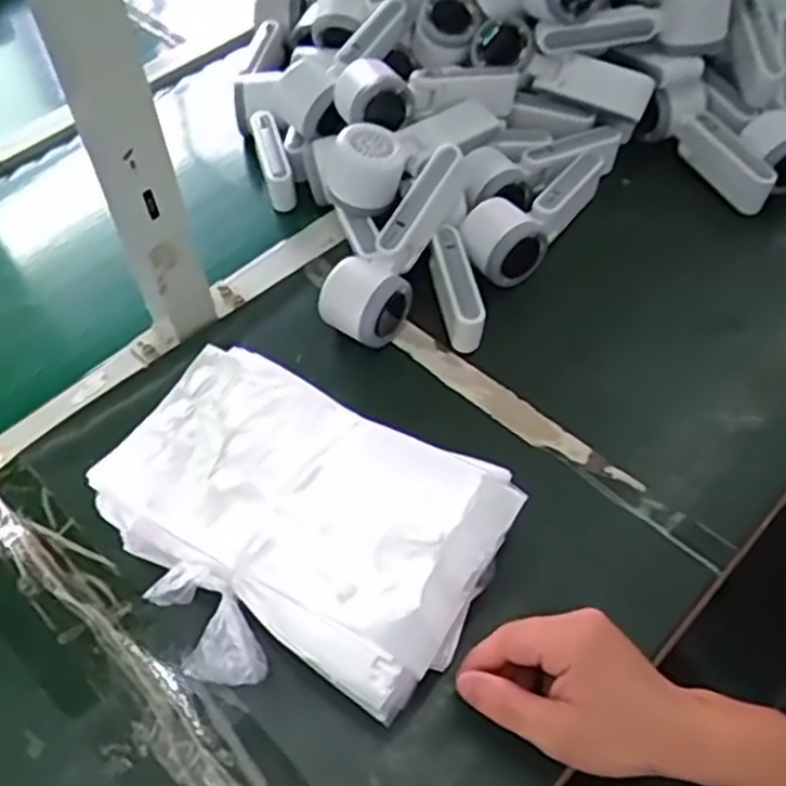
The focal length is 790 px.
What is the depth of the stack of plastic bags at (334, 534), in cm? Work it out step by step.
Edge pixels: (94, 464), (452, 657)
Real span ≈ 26.1 cm
Apparent span = √((452 - 94)² + (657 - 464)²) = 407 px
Depth = focal length · real span / apparent span = 790 · 26.1 / 407 = 50.7 cm
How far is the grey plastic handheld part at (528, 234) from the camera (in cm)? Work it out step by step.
Edge pixels: (476, 268), (593, 150)
Real span ≈ 14.7 cm
Apparent span = √((593 - 476)² + (268 - 150)²) = 166 px
Depth = focal length · real span / apparent span = 790 · 14.7 / 166 = 70.0 cm
